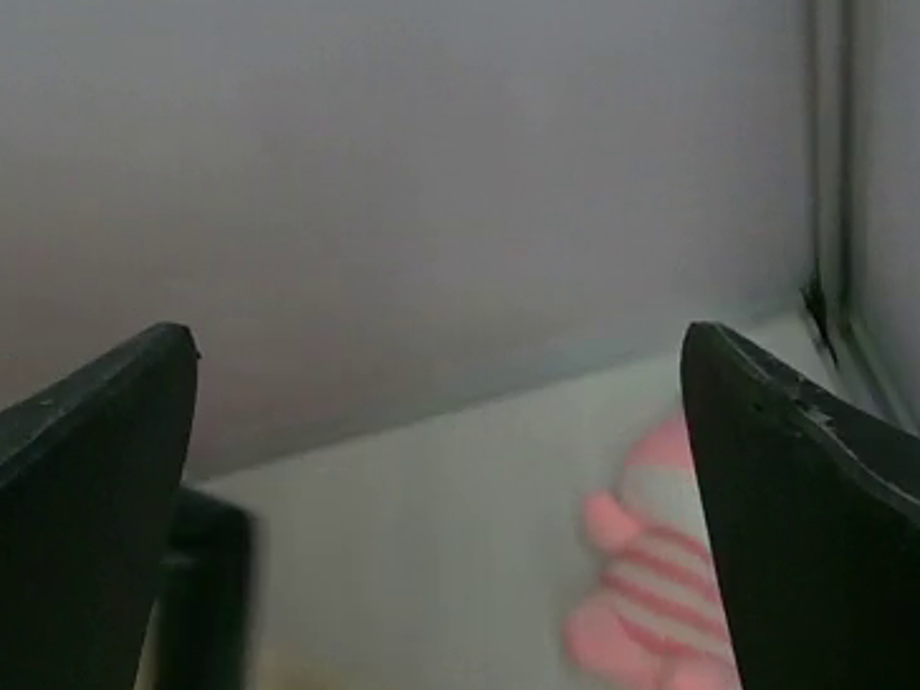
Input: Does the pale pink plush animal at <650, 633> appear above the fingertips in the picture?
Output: no
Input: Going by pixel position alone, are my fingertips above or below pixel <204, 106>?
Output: below
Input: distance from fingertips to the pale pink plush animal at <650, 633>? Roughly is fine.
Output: 44 cm
